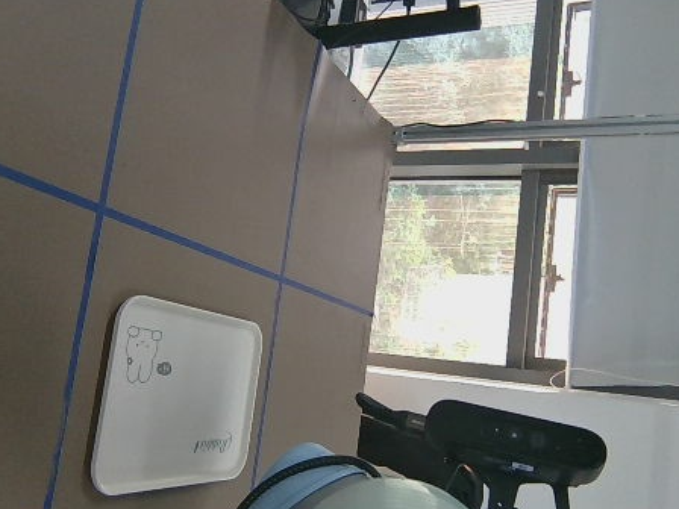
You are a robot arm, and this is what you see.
- How far off is the spot at pixel (335, 234) from whoever took this picture, in feet? Return JSON.
- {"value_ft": 4.2}
- Which has more distance from the camera: the spot at pixel (384, 196) or the spot at pixel (322, 53)? Return JSON.
- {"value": "spot at pixel (384, 196)"}
- how far away is the spot at pixel (603, 343) from the spot at pixel (322, 53)
I need it in feet. Return JSON.
- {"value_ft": 5.2}
- Is the spot at pixel (603, 343) nearer to the camera than the spot at pixel (640, 124), or the other way round? Return JSON.
- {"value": "spot at pixel (640, 124)"}
- How do the spot at pixel (328, 320) and the spot at pixel (569, 359) compare, which is closer to the camera? Return JSON.
- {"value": "spot at pixel (328, 320)"}
- Find the distance between the spot at pixel (335, 234) and the spot at pixel (384, 196). I need it in feet. Return JSON.
- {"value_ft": 0.8}
